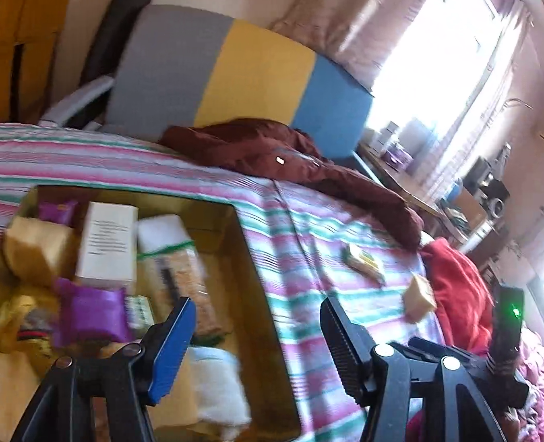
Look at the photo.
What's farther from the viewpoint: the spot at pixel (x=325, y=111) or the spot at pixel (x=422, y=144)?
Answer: spot at pixel (x=422, y=144)
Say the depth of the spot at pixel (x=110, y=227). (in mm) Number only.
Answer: 202
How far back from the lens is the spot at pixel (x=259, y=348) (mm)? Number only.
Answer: 220
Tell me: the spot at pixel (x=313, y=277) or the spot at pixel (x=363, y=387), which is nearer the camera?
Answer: spot at pixel (x=363, y=387)
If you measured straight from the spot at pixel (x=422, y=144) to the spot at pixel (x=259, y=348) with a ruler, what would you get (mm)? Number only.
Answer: 1889
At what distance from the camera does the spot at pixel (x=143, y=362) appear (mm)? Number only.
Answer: 64
